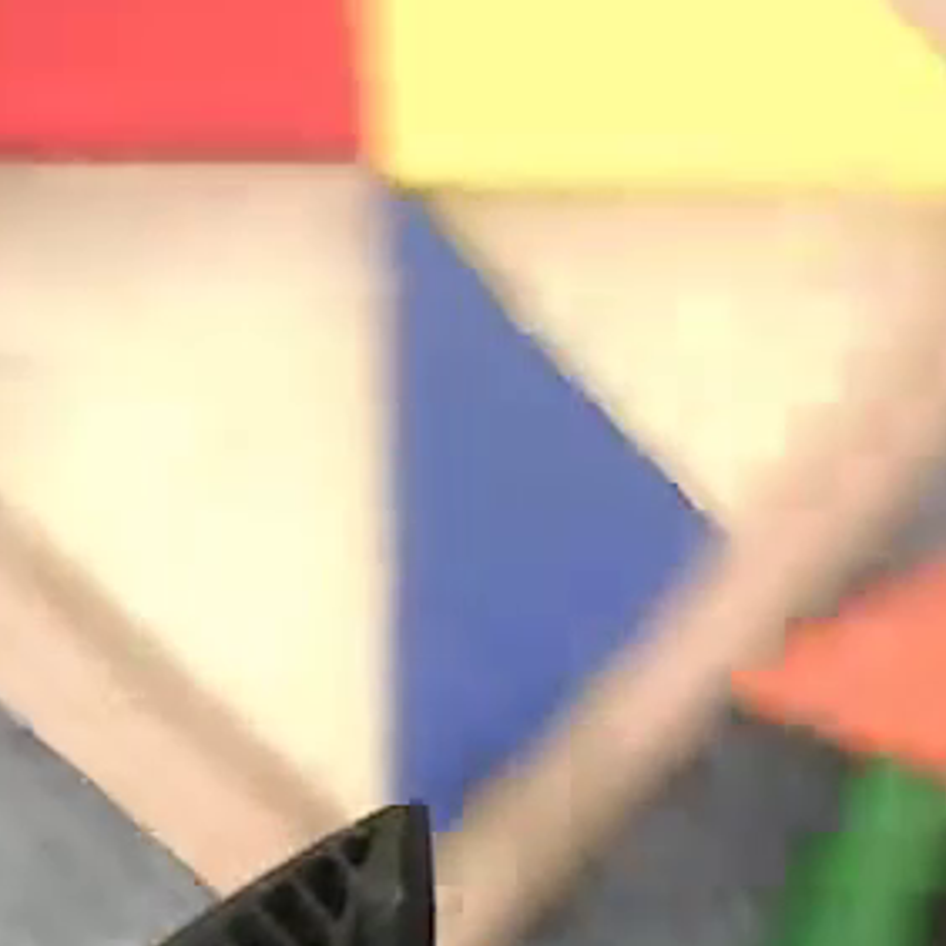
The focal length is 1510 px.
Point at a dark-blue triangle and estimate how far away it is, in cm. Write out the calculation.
Pixel: (541, 531)
Edge pixels: (397, 509), (696, 509)
Apparent span = 696 - 397 = 299 px
Physical span ~ 3.1 cm
Depth = focal length * physical span / apparent span = 1510 * 3.1 / 299 = 15.7 cm
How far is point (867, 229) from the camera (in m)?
0.16
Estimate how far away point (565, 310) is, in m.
0.16
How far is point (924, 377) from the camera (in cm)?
16.3
